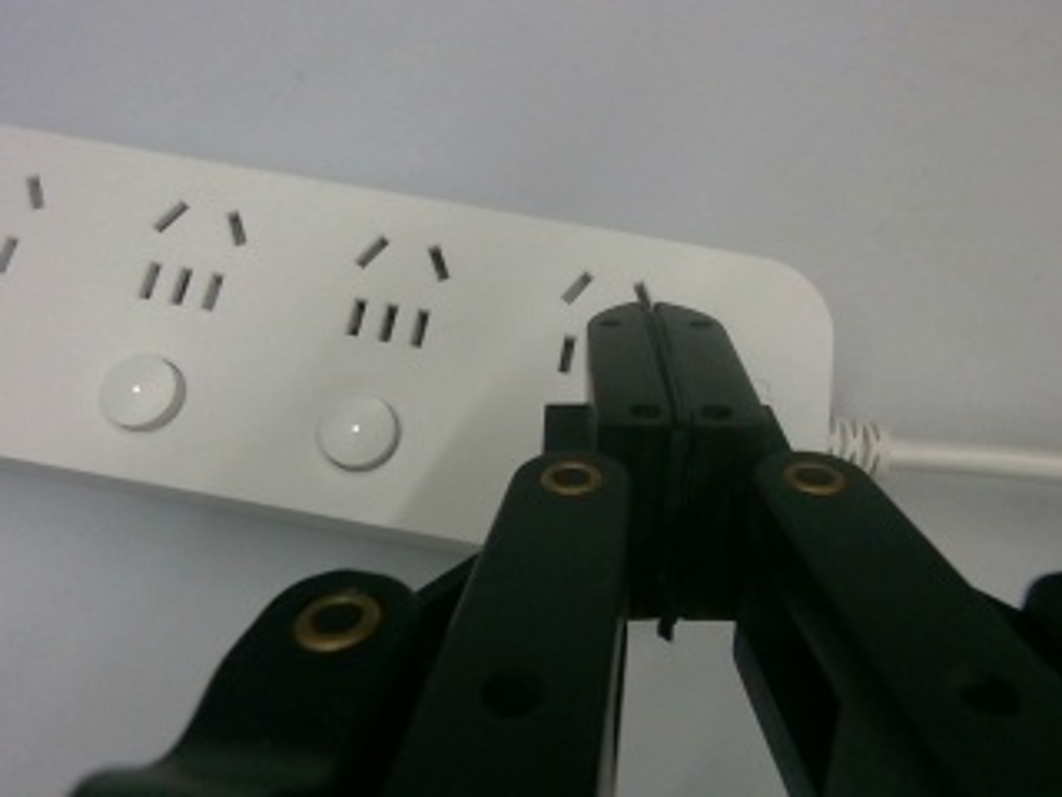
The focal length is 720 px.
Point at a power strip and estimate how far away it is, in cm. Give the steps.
Location: (200, 327)
Opposite edges: (321, 515), (376, 195)
Span in the image = sqrt((376 - 321)**2 + (515 - 195)**2) = 325 px
Physical span ~ 6.7 cm
Distance = focal length * physical span / span in the image = 720 * 6.7 / 325 = 14.8 cm
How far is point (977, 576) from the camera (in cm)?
16.5
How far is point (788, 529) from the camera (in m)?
0.070
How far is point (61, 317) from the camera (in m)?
0.140
